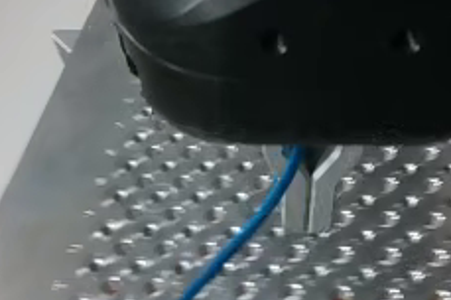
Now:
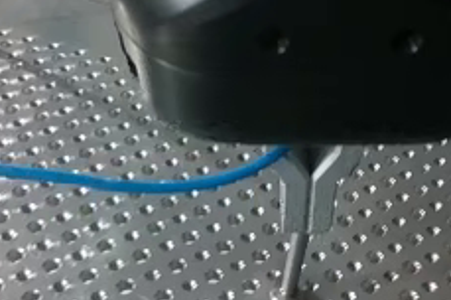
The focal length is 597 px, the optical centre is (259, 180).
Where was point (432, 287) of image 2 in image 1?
out of view
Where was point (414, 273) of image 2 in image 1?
out of view
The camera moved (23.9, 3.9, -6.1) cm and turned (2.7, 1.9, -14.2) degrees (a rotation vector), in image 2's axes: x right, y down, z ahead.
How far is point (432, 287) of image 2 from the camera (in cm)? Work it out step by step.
Match in image 1: out of view, so can't triangulate
Depth ≈ 32.0 cm
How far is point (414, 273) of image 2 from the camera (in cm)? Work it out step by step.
Match in image 1: out of view, so can't triangulate
Depth ≈ 32.2 cm
